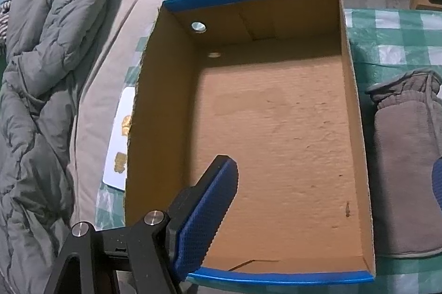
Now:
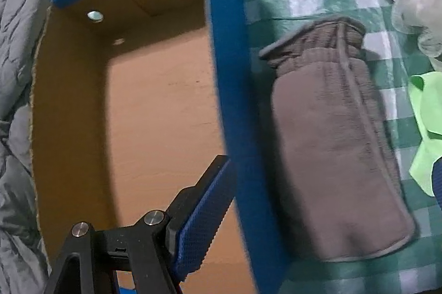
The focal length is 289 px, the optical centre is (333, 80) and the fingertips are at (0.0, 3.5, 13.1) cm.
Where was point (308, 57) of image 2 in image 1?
[406, 96]
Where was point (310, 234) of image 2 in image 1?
[389, 233]
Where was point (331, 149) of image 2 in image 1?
[419, 165]
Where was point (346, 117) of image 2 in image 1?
[429, 143]
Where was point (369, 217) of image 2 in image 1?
[434, 220]
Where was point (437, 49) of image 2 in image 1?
out of view
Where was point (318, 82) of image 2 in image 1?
[413, 115]
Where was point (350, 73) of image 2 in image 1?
[433, 112]
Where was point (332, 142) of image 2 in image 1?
[419, 160]
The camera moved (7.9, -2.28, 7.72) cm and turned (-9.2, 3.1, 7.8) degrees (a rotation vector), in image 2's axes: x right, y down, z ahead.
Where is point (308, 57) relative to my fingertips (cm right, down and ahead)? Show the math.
In image 1: (406, 96)
Lens distortion: small
Without the rotation = (406, 96) rotated by (9.2, -3.1, -7.8) degrees = (388, 41)
Disparity in x = 388 - 308 = 80 px
Pixels from centre = 388 - 333 = 55 px
Depth = (focal length * move right - pixels from centre * move ahead) / disparity = (289 * 7.9 - 55 * 7.72) / 80 = (2283.1 - 424.6) / 80 = 1858.5 / 80 = 23.2 cm
Right of the camera = (x - centre x) * depth / focal length = (308 - 333) * 23.2 / 289 = -2.0 cm
Down from the camera = (y - centre y) * depth / focal length = (57 - 80) * 23.2 / 289 = -1.8 cm
From the fingertips = (right, down, depth) - fingertips = (-2.0, -1.8, 23.2) - (0.0, 3.5, 13.1) = (-2.0, -5.3, 10.1) cm
Would closing now pinch that exact spot? no
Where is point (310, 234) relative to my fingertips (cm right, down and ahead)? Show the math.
In image 1: (389, 233)
Lens distortion: too large to triangulate
Estimated depth ≈ 21.3 cm
Right of the camera ≈ -1.9 cm
Down from the camera ≈ 12.7 cm
From the fingertips = (right, down, depth) - fingertips = (-1.9, 12.7, 21.3) - (0.0, 3.5, 13.1) = (-1.9, 9.2, 8.2) cm
Would closing now pinch that exact spot? no
